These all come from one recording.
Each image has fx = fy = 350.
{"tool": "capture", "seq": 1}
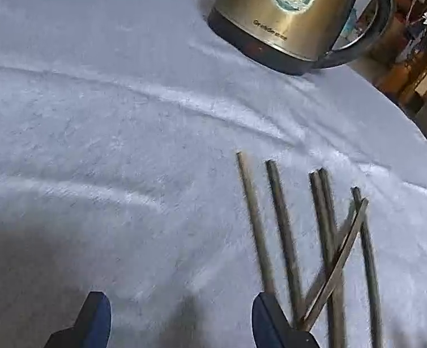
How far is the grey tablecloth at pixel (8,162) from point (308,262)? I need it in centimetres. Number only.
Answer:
19.1
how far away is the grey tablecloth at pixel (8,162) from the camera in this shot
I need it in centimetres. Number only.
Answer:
16.4
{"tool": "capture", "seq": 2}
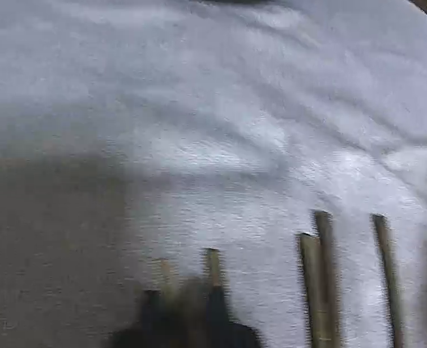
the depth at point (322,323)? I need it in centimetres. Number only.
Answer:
13.9
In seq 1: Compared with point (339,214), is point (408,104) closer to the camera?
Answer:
no
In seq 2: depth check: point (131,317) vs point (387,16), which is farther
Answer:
point (387,16)
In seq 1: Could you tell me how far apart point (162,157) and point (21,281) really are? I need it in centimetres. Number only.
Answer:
11.8
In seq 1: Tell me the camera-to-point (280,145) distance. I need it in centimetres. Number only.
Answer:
29.3
